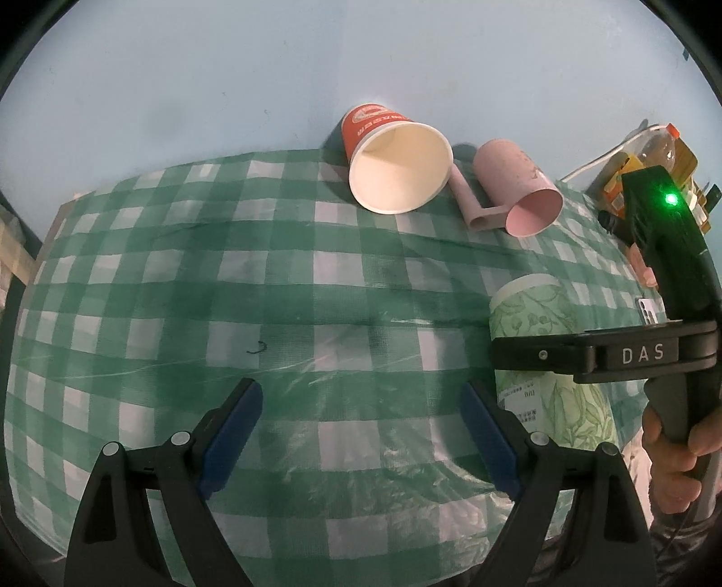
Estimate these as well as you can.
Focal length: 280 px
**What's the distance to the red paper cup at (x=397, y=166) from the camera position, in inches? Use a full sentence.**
From the viewpoint of this photo, the red paper cup at (x=397, y=166) is 9.8 inches away.

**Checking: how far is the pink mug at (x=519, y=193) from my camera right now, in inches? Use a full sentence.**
The range from the camera to the pink mug at (x=519, y=193) is 8.2 inches.

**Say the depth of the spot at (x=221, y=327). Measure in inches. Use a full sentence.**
The spot at (x=221, y=327) lies at roughly 6.4 inches from the camera.

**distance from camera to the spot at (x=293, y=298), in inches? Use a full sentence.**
The distance from the camera to the spot at (x=293, y=298) comes out to 7.1 inches.

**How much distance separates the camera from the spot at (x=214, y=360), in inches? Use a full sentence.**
The distance from the camera to the spot at (x=214, y=360) is 6.0 inches.

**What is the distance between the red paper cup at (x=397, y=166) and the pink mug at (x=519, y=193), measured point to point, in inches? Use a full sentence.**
The 3D distance between the red paper cup at (x=397, y=166) and the pink mug at (x=519, y=193) comes to 4.7 inches.

